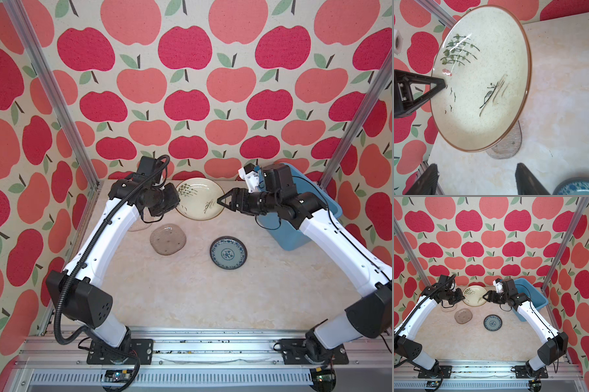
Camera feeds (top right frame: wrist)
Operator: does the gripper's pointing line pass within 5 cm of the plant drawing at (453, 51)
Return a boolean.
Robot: false
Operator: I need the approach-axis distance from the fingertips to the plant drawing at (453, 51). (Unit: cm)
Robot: 16.5 cm
